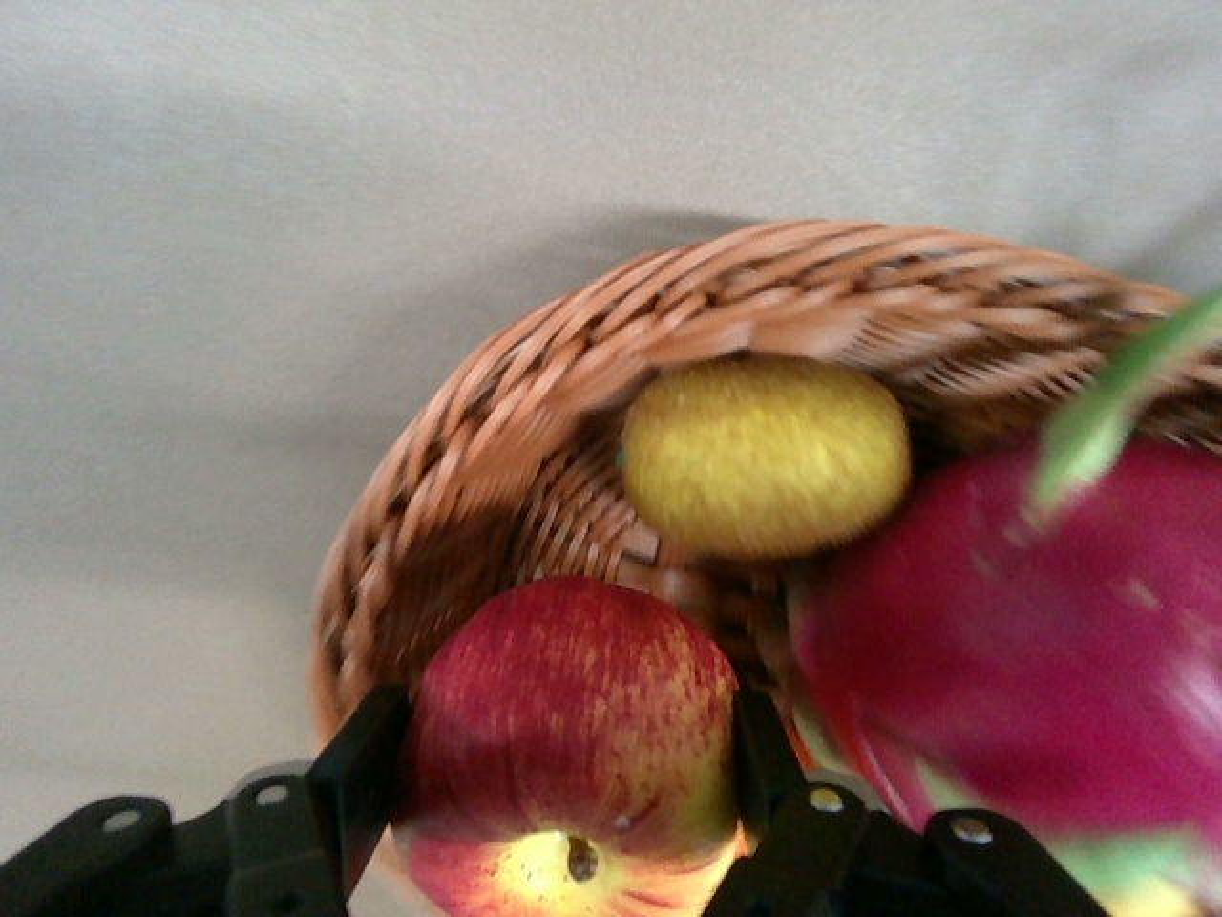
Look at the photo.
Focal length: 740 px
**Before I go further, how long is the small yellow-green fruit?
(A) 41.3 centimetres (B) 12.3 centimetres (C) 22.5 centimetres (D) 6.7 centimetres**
D

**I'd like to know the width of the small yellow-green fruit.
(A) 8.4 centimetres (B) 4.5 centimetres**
B

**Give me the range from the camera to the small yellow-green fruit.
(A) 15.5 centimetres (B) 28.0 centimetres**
A

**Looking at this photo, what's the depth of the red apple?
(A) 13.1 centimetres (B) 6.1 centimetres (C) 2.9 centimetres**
A

